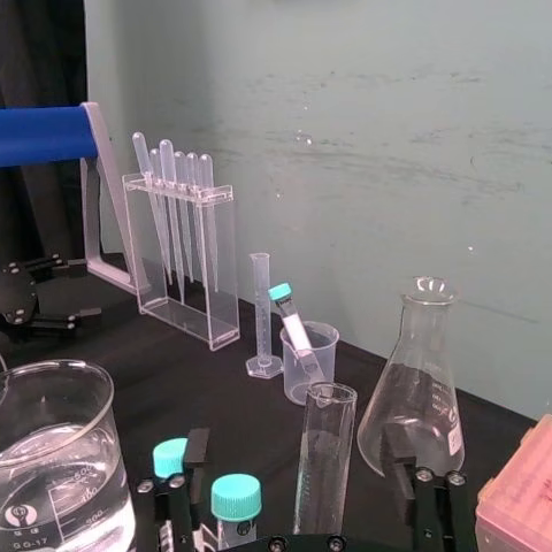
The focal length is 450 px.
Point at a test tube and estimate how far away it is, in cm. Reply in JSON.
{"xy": [326, 450], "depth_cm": 16.0}
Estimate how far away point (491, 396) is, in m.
0.720
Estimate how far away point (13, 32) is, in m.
0.795
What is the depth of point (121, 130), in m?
1.302
